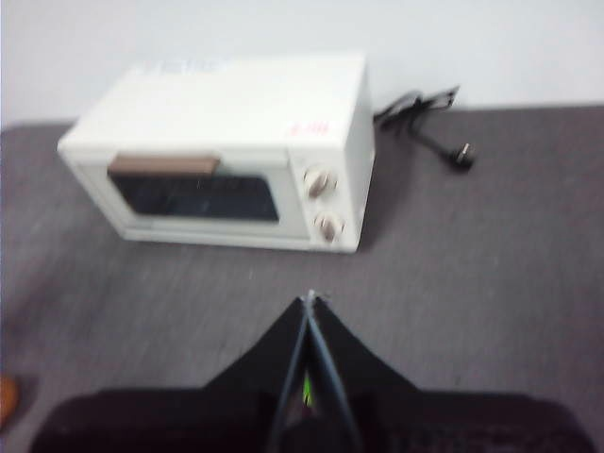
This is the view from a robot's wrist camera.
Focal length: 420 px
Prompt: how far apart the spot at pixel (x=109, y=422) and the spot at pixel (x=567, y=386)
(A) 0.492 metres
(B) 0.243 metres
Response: (A) 0.492 metres

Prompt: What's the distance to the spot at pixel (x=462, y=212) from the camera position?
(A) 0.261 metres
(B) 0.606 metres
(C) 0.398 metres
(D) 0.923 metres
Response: (B) 0.606 metres

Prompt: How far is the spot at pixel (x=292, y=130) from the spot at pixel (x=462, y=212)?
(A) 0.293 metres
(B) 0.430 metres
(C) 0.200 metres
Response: (A) 0.293 metres

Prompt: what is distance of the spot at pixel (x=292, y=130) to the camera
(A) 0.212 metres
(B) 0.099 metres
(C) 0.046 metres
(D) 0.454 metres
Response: (D) 0.454 metres

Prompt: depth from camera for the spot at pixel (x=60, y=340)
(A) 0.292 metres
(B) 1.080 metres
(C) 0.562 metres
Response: (C) 0.562 metres

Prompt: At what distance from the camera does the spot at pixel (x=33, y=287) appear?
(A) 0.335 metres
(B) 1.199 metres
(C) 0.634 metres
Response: (C) 0.634 metres

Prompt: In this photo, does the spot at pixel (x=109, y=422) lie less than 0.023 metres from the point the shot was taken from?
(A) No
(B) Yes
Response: (A) No

